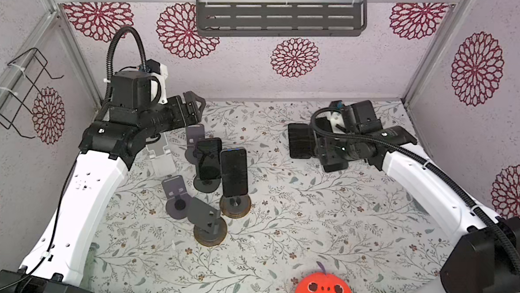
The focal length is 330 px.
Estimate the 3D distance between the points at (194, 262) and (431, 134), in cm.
91.8
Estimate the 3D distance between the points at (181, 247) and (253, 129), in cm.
46.7
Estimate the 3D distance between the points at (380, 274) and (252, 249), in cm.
33.6
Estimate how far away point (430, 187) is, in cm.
51.0
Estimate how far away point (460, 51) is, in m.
1.004
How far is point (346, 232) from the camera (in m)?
0.916
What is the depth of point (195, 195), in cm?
99.0
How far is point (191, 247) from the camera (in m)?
0.890
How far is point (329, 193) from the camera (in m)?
0.999
